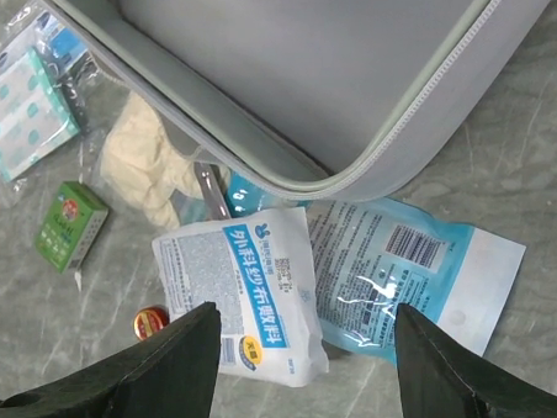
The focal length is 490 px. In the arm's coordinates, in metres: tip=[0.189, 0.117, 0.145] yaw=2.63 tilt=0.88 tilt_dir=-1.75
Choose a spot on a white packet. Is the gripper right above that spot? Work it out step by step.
White packet: at (249, 264)
Where the gripper would land: (399, 274)
Offset right in the image ≈ -0.081 m
Offset up in the image ≈ 0.005 m
Image right, in the arm's axes = (cos(yaw), sin(yaw)) = (cos(2.63), sin(2.63)) = (-0.872, 0.490)
Image up, in the arm's axes = (-sin(yaw), cos(yaw)) = (-0.490, -0.872)
Move = offset right · image right + offset up · image up = -0.081 · (-0.872, 0.490) + 0.005 · (-0.490, -0.872) = (0.068, -0.044) m
Goal = tip + move = (0.189, 0.117) + (0.068, -0.044) = (0.257, 0.073) m
Distance to move = √(0.068² + (-0.044)²) = 0.081 m
Lined up (within 0.02 m)? 0.081 ≥ 0.02, so no
